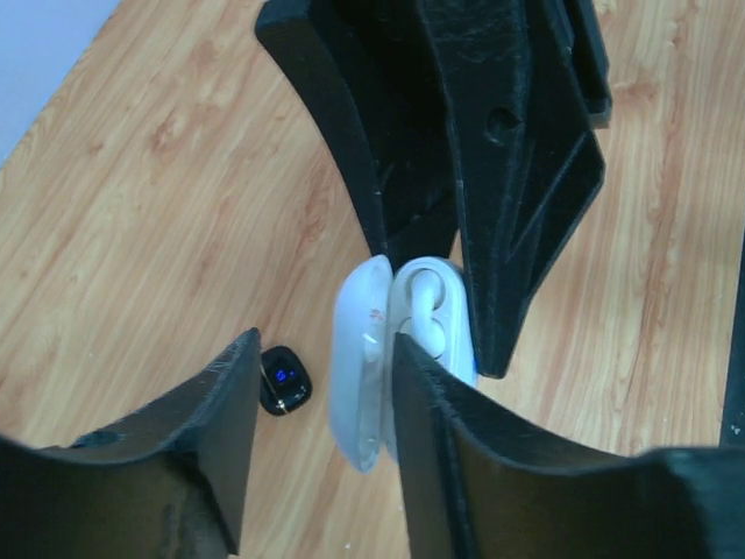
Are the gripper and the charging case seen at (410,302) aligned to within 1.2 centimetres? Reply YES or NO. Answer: NO.
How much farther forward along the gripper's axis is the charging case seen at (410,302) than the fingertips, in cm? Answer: Roughly 1.0 centimetres ahead of the tips.
